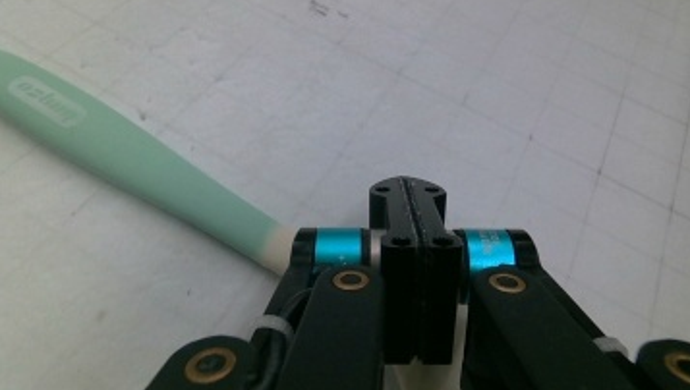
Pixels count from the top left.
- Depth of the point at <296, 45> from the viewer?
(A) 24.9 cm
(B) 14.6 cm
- B
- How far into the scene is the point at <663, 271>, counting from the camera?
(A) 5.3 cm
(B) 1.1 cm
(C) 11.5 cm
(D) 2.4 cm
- C
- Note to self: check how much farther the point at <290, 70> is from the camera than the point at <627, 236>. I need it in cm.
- 2.1 cm
